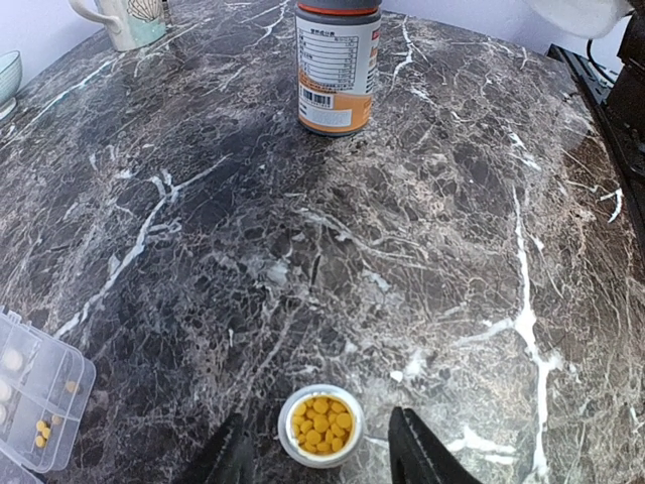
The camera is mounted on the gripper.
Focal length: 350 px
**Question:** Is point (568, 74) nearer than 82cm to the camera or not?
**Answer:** yep

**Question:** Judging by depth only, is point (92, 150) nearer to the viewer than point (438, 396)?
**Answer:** nope

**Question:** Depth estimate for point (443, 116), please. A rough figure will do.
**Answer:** approximately 25cm

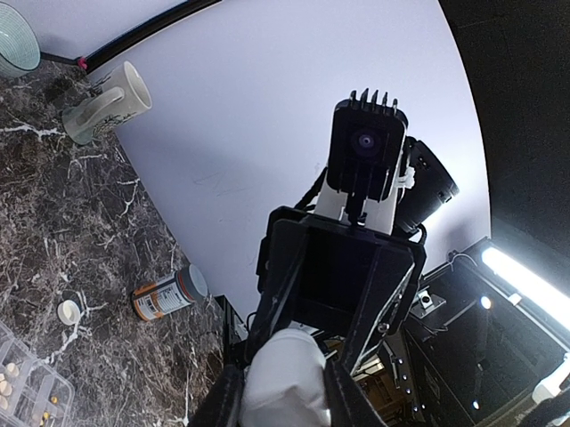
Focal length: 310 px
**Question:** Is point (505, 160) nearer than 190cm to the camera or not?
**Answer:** nope

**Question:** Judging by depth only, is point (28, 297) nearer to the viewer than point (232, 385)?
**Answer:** nope

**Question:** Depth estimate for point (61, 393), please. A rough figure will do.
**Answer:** approximately 20cm

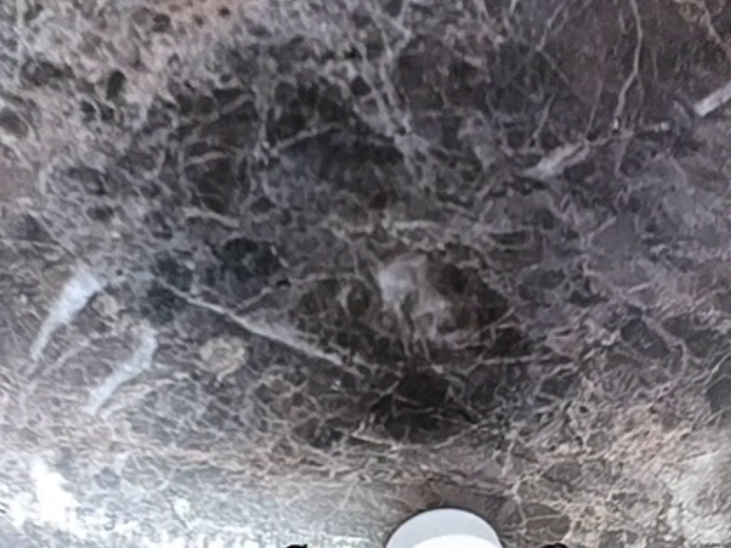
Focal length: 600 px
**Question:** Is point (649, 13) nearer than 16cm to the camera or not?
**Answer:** yep

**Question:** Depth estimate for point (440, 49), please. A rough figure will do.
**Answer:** approximately 10cm

